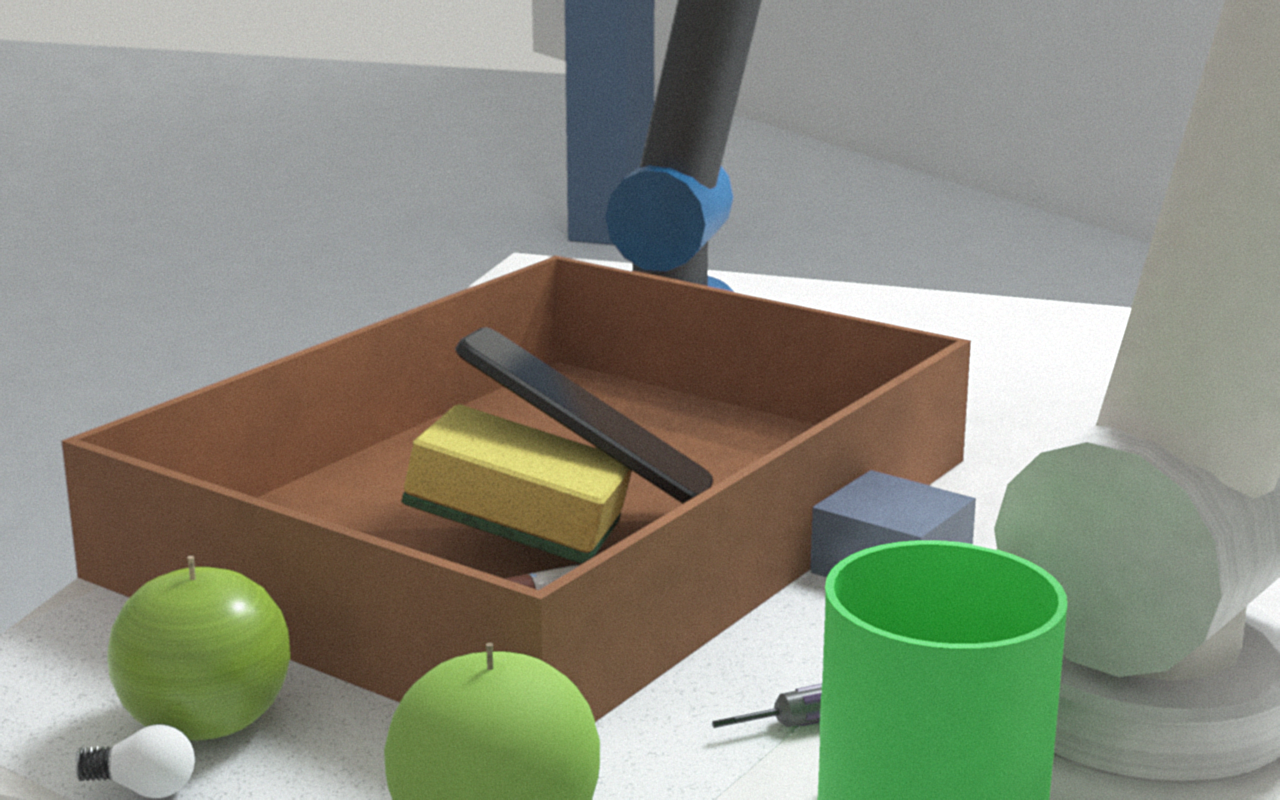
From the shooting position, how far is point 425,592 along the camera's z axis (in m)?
0.796

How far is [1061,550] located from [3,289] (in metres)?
3.097

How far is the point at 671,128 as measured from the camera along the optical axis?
1226 mm

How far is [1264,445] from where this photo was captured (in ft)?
2.414

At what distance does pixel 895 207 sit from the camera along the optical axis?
409.6 cm

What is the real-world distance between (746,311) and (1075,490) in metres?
0.414

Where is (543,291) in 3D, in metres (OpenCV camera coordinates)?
(-0.063, -0.071, 1.212)

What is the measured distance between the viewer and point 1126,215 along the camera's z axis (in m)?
3.867

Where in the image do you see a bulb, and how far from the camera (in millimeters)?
(141, 762), 740 millimeters

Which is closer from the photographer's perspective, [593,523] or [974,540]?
[593,523]

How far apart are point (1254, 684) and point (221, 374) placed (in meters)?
2.501

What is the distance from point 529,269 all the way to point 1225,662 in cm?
55.5

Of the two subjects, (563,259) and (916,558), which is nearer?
(916,558)

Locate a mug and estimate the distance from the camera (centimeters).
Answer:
(939,692), 67.3 centimeters

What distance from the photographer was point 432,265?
12.058ft

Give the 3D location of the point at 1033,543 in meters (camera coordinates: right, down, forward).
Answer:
(0.164, 0.060, 0.773)

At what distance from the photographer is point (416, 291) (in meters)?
3.514

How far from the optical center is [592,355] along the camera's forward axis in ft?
4.013

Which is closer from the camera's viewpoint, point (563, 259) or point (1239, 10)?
point (1239, 10)
